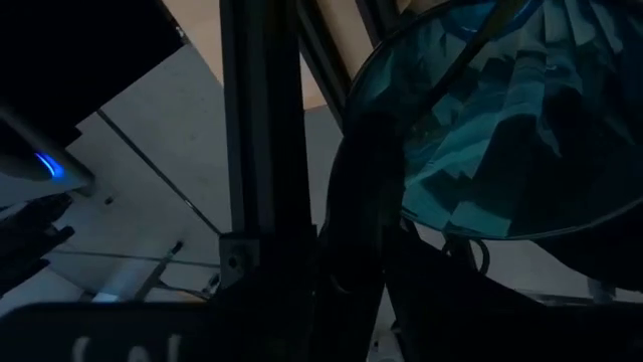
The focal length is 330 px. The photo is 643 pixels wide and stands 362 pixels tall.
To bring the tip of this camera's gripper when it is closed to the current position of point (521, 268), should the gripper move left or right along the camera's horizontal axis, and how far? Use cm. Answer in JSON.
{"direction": "right", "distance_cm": 96.5}

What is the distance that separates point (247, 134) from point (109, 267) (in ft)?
13.31

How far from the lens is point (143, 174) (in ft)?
6.67

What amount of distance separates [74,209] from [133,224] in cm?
62.1

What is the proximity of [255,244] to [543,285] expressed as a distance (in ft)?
6.45

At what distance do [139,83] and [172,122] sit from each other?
0.22 meters

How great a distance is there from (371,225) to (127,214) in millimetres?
2912

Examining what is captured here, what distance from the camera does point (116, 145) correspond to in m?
1.90

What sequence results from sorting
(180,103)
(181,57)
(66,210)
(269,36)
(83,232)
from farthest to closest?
(83,232) > (66,210) > (180,103) > (181,57) > (269,36)

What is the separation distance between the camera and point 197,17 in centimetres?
27.0

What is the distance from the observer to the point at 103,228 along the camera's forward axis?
289.7 cm

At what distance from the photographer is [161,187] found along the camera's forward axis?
81.75 inches

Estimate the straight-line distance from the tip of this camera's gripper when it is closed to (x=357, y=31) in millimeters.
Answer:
180

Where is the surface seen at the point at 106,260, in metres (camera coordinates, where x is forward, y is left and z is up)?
(3.250, 2.186, -0.771)

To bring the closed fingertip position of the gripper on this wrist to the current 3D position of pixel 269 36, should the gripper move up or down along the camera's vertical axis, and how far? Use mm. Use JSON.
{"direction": "up", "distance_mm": 65}

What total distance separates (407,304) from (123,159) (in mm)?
2282

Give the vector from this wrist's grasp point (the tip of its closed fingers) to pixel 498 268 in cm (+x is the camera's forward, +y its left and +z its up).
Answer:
(152.7, -87.6, -40.9)

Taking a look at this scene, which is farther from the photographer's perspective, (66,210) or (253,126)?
(66,210)

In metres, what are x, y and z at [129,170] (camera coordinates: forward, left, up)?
(2.055, 1.238, 0.088)

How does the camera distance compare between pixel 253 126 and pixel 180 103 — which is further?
pixel 180 103

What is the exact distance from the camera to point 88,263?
347.2 centimetres

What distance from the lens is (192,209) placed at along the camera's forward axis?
2.17m

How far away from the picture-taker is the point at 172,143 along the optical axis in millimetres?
1744

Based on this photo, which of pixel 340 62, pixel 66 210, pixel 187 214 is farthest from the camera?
pixel 66 210

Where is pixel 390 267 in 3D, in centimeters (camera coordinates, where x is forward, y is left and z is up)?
(9.8, -2.0, -2.5)

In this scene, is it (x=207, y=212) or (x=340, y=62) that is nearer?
(x=340, y=62)

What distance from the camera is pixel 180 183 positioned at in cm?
201.4
